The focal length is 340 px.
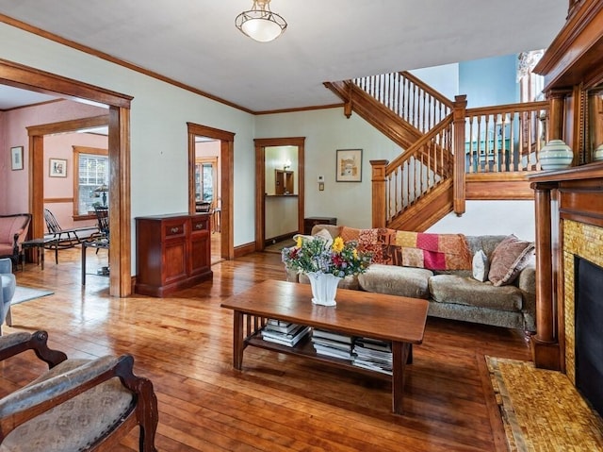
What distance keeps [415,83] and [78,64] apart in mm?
4791

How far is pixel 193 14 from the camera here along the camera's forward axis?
302 centimetres

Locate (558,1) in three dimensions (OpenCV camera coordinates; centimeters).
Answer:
(214, -187, 287)

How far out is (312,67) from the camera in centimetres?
438

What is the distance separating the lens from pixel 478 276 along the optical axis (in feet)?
10.6

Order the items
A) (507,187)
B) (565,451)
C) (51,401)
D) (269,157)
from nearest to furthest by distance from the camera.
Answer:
(51,401) → (565,451) → (507,187) → (269,157)

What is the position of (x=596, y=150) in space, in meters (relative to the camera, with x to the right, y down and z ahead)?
(1.73, -0.44, 2.01)

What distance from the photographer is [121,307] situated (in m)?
3.74

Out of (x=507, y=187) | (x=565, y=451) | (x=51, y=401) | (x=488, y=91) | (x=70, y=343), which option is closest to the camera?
(x=51, y=401)

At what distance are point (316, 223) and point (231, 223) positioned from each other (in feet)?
5.12

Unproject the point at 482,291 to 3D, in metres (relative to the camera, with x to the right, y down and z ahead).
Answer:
(1.56, 0.56, 2.95)

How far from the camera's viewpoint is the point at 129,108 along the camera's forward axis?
4.13m

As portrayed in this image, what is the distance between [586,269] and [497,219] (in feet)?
7.40

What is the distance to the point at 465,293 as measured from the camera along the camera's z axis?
2.99m

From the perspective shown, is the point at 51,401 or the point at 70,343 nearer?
the point at 51,401

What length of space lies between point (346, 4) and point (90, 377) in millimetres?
3122

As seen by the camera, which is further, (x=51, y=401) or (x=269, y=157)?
(x=269, y=157)

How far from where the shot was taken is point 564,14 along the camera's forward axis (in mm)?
3049

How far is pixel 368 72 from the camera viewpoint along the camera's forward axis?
15.0 ft

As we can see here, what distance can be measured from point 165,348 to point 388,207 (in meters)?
3.37

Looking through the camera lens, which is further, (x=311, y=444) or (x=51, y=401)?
(x=311, y=444)

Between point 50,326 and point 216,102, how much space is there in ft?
13.3

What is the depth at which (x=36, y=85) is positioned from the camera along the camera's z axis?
328 centimetres
